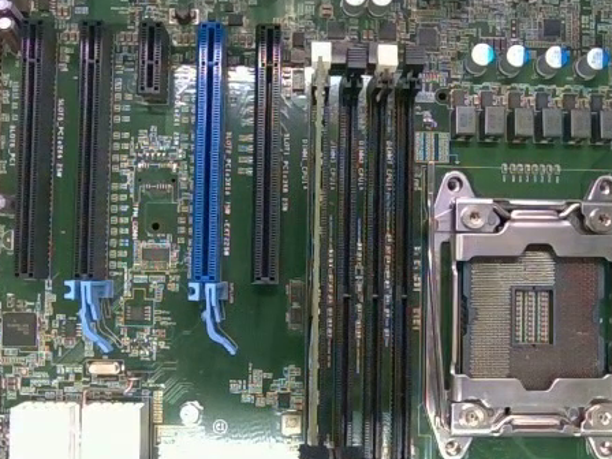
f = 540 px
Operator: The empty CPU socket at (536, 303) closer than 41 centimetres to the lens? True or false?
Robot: true
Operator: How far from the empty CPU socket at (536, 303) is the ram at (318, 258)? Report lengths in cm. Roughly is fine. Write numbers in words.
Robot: eight centimetres
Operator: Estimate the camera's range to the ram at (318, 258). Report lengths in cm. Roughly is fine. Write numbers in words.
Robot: nineteen centimetres
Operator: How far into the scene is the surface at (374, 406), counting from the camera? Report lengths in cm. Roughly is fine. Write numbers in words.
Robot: nineteen centimetres
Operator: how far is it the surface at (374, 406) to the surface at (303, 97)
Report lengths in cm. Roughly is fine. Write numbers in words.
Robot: eleven centimetres
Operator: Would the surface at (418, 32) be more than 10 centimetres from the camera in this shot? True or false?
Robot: true
